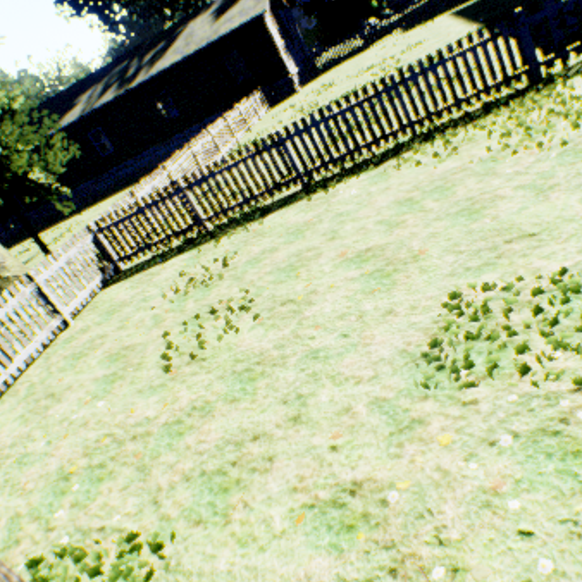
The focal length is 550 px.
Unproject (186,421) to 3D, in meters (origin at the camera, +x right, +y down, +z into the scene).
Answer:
(-1.05, 1.34, 5.70)

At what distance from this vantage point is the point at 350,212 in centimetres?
889

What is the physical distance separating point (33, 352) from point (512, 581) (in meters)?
9.61

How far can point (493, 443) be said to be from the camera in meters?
3.46

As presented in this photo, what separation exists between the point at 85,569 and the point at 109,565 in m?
0.25

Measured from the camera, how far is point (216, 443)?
507cm

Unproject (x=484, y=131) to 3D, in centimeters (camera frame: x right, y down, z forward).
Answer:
(327, -266, 909)

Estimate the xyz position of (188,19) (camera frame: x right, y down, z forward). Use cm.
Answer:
(-627, -1690, 3527)

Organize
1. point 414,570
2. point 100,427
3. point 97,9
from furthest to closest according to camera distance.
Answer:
point 97,9, point 100,427, point 414,570

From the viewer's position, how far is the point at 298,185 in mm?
11919

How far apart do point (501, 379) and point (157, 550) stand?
2871 mm

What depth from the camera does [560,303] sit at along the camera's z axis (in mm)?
4269

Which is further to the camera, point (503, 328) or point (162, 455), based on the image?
point (162, 455)

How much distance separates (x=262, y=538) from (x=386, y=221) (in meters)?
5.06

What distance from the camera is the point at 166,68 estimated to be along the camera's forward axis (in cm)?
3134

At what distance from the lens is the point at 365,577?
3.11m

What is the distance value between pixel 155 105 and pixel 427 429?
33.4 m

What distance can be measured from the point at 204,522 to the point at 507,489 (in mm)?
2294

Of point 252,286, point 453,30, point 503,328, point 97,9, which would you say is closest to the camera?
point 503,328

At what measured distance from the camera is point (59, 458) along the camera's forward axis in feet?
21.0

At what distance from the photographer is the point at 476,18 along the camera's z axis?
22709 mm

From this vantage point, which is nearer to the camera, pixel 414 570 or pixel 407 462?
pixel 414 570

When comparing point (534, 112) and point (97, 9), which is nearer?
point (534, 112)
